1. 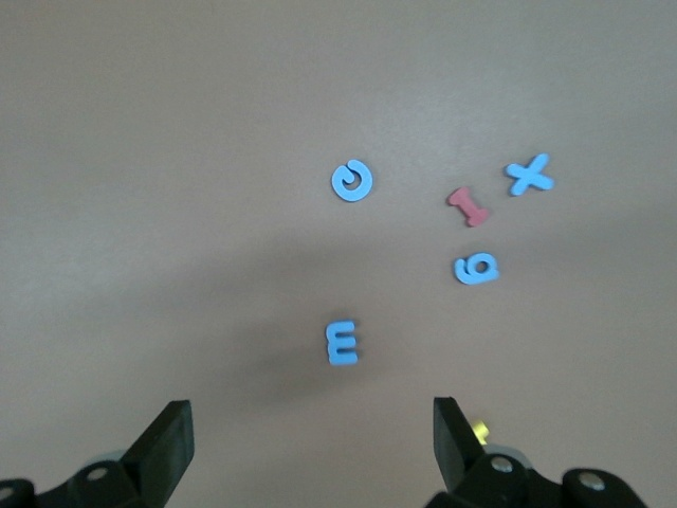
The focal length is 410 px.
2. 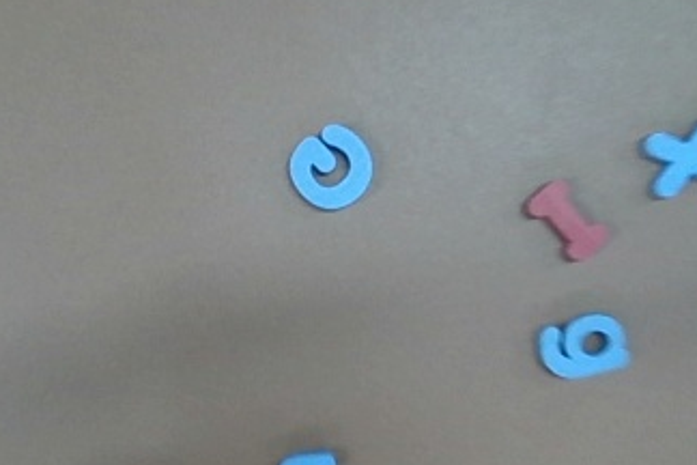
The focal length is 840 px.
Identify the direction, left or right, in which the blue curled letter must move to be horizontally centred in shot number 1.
left

